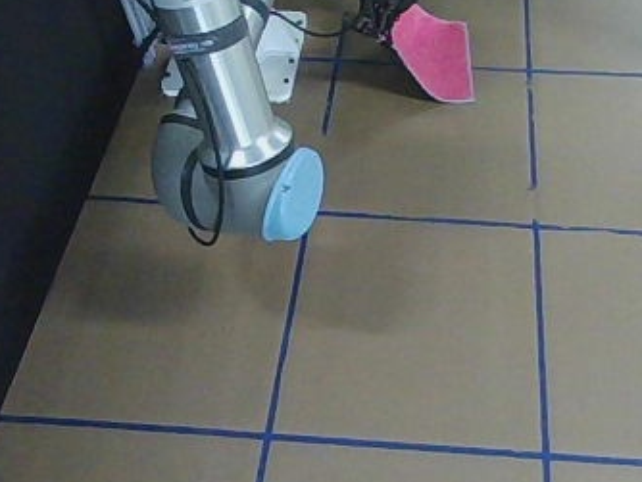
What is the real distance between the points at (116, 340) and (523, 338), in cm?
63.7
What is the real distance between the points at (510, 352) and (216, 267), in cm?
50.3
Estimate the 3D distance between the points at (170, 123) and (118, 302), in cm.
36.8
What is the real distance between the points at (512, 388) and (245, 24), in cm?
64.2
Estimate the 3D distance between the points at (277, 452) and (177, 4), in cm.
61.8
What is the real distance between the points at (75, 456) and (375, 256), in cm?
53.7
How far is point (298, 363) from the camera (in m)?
1.088
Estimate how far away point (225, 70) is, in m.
0.767
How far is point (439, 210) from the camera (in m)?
1.260
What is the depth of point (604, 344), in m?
1.105
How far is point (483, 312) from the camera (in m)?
1.141
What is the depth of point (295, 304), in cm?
114.9
